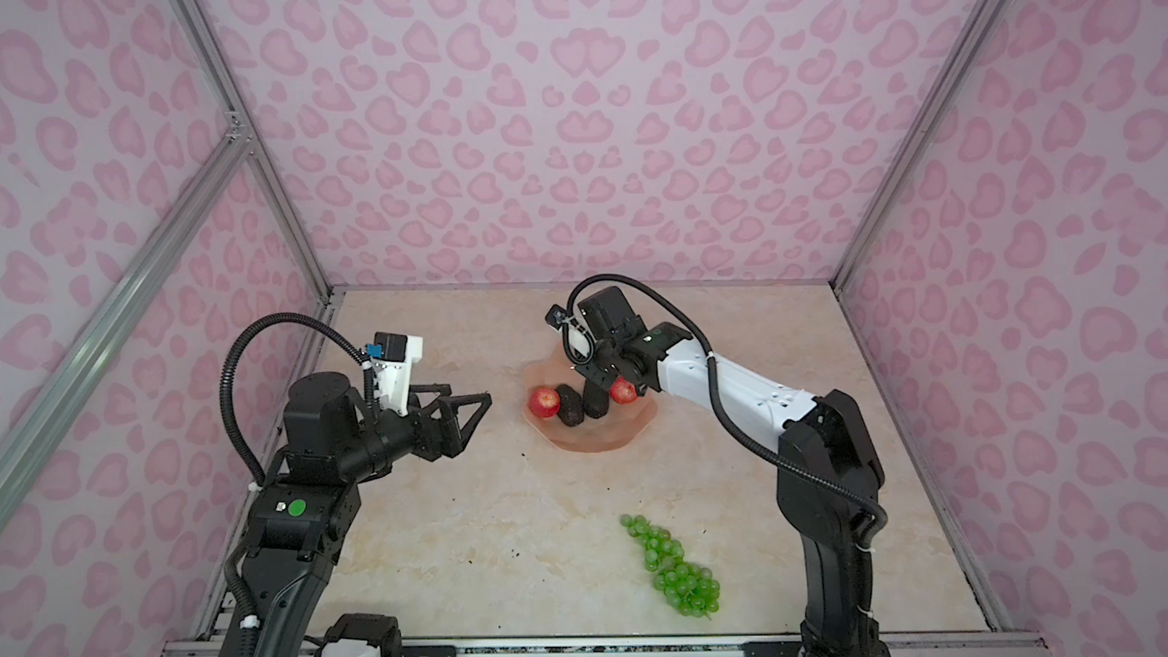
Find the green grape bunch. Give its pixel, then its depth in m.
(692, 589), 0.786 m
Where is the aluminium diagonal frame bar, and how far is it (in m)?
(9, 469), 0.528 m
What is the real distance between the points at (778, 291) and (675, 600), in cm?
73.1
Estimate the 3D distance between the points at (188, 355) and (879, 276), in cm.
129.5
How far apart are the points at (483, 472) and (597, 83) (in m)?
0.70
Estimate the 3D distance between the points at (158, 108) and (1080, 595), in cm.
143.2
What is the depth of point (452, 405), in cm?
60.5
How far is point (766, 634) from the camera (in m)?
0.78
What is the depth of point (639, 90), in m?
0.94
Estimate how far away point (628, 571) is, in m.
0.84
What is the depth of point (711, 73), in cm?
91.8
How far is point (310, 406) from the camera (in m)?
0.50
